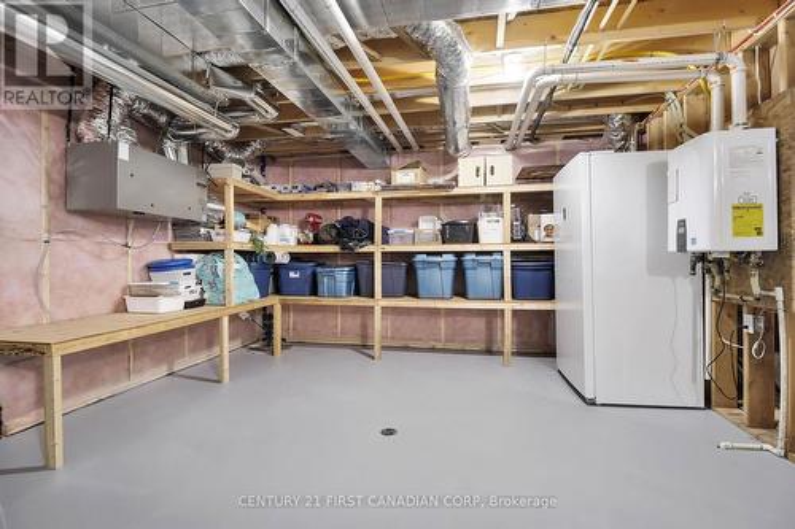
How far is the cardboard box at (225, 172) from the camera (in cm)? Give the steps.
Edges: (207, 170), (243, 171)
Physical size ≈ 33.5 cm
Size in the image = √((243 - 207)² + (171 - 170)²) = 36 px
Focal length ≈ 380 px
Depth = focal length · physical size / size in the image = 380 · 33.5 / 36 = 353.6 cm
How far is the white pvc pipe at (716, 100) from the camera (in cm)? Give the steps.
Edges: (714, 71), (718, 130)
Physical size ≈ 38.3 cm
Size in the image = √((718 - 714)² + (130 - 71)²) = 59 px
Depth = focal length · physical size / size in the image = 380 · 38.3 / 59 = 246.7 cm
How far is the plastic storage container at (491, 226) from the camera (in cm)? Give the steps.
Edges: (490, 212), (490, 244)
Physical size ≈ 32.9 cm
Size in the image = 244 - 212 = 32 px
Depth = focal length · physical size / size in the image = 380 · 32.9 / 32 = 390.7 cm
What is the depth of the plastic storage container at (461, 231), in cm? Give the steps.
Edges: (441, 231), (476, 231)
Physical size ≈ 38.1 cm
Size in the image = 476 - 441 = 35 px
Depth = focal length · physical size / size in the image = 380 · 38.1 / 35 = 413.7 cm
